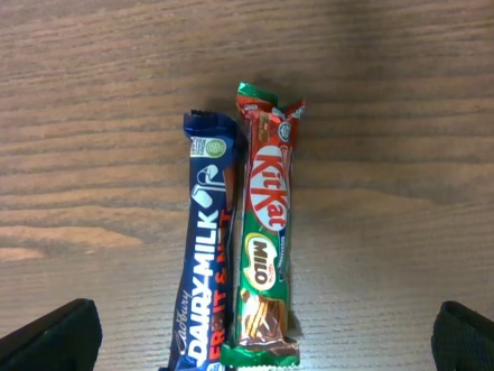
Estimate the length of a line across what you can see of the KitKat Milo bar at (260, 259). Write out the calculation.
Actual span: about 13.2 cm
Edge pixels: (259, 365), (264, 92)
Apparent span = sqrt((264 - 259)^2 + (365 - 92)^2) = 273 px
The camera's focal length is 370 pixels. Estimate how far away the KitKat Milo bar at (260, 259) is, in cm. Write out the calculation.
Depth = focal length * actual span / apparent span = 370 * 13.2 / 273 = 17.9 cm
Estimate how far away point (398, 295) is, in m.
0.191
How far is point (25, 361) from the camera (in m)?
0.068
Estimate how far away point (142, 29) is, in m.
0.215
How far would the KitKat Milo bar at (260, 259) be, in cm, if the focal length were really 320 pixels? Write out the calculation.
Depth = focal length * actual span / apparent span = 320 * 13.2 / 273 = 15.5 cm
